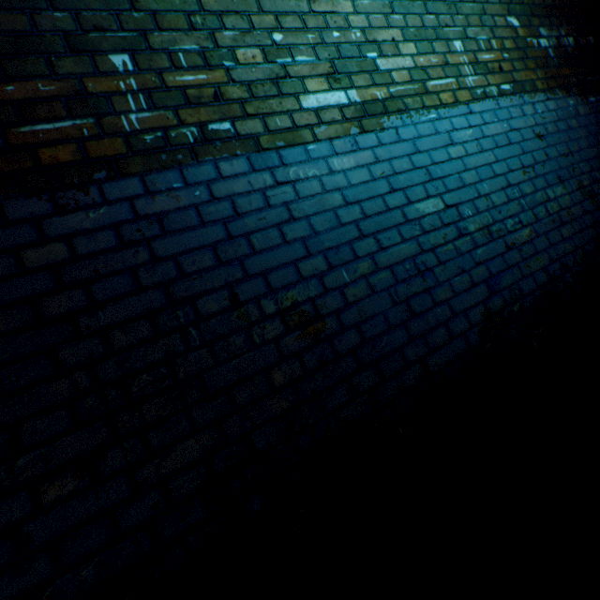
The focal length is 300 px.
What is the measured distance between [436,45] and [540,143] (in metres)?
1.03

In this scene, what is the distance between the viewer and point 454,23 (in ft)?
6.97

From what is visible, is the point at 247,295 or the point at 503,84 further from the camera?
the point at 503,84

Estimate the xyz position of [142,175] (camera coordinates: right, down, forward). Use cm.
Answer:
(-65, -51, 123)

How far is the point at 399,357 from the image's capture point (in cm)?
141

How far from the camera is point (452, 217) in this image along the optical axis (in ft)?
5.70

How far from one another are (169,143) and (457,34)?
2222 millimetres

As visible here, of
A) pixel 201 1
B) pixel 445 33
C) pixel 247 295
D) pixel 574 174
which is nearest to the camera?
pixel 247 295

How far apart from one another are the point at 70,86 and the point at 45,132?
23cm

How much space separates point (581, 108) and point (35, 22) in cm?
369

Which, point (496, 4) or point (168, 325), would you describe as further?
point (496, 4)

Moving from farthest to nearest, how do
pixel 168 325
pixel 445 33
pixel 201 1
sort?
pixel 445 33
pixel 201 1
pixel 168 325

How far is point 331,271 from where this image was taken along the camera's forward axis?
140 centimetres

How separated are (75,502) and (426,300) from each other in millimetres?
1596

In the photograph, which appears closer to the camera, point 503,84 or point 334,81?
point 334,81

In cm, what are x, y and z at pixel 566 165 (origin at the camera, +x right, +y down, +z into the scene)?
(199, -101, 224)

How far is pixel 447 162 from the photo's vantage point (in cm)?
183

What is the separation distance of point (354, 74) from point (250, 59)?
0.61 metres

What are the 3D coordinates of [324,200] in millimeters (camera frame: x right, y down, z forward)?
(123, -494, 1483)

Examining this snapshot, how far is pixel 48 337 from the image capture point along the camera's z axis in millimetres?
1006

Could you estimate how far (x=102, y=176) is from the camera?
1176 millimetres

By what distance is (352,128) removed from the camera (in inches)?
64.8

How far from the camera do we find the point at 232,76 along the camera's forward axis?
1.46 m
